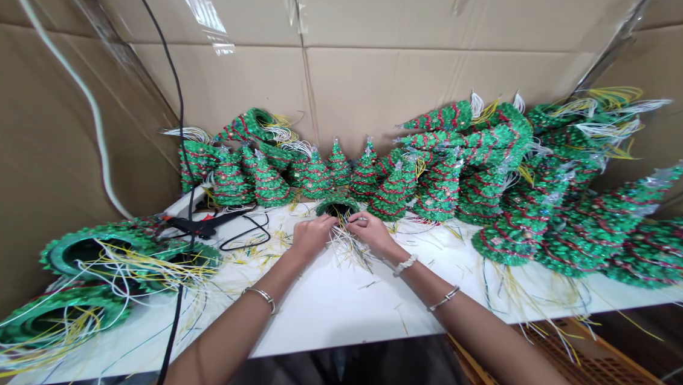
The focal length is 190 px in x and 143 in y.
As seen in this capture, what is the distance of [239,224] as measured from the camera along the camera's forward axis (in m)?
0.483

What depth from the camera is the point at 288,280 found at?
1.071 ft

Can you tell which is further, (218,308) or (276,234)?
(276,234)

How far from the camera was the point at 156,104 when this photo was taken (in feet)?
1.500

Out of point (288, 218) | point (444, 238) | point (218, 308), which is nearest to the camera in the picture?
point (218, 308)

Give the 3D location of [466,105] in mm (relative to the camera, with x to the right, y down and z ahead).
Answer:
(325, -298, 467)

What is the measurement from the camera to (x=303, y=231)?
14.35 inches

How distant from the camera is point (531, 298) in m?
0.300

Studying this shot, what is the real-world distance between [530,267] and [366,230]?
32.8 centimetres

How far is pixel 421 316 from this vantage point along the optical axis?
0.290 metres

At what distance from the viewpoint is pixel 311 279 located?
350 millimetres

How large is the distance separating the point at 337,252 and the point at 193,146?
0.484m

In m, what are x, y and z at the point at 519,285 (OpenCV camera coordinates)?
(0.309, 0.215, 0.321)

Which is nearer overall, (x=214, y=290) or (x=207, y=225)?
(x=214, y=290)

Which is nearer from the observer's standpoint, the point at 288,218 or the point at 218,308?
the point at 218,308

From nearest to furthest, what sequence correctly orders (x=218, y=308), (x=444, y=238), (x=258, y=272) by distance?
1. (x=218, y=308)
2. (x=258, y=272)
3. (x=444, y=238)

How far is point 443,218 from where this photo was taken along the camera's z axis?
0.456 metres

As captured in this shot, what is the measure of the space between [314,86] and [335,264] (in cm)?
54.8

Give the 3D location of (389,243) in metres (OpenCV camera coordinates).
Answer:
(0.086, 0.121, 0.339)

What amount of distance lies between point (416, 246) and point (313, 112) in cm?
51.9

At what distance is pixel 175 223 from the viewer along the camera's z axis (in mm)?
444

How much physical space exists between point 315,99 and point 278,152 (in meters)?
0.213

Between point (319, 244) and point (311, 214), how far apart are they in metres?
0.156
